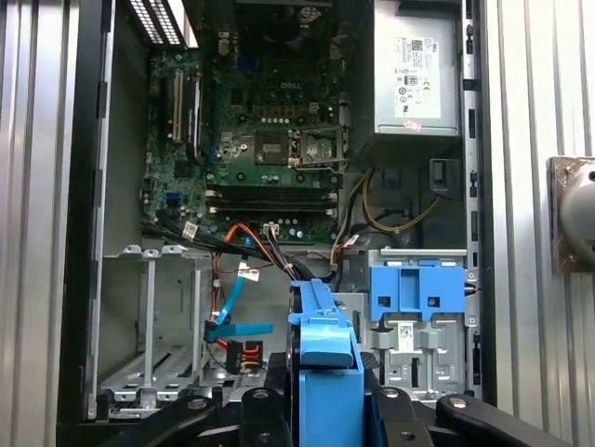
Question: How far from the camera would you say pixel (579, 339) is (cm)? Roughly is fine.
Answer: Depth: 49 cm.

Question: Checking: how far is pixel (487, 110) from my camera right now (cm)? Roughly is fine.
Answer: It's 32 cm away.

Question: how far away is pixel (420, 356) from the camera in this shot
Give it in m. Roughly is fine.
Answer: Roughly 0.32 m.

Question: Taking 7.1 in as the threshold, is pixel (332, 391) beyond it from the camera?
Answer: no

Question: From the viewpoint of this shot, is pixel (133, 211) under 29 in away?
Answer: yes

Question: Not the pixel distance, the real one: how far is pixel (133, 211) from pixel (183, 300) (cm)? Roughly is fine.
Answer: 13 cm

